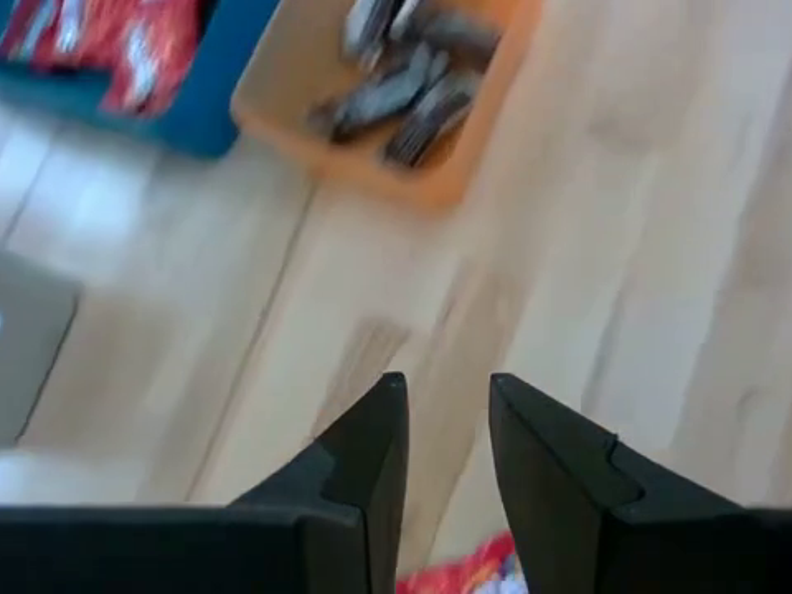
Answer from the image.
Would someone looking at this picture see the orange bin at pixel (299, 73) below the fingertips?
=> no
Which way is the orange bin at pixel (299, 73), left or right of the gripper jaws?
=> left
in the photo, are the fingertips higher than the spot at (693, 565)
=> yes
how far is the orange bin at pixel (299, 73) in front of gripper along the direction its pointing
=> 25cm
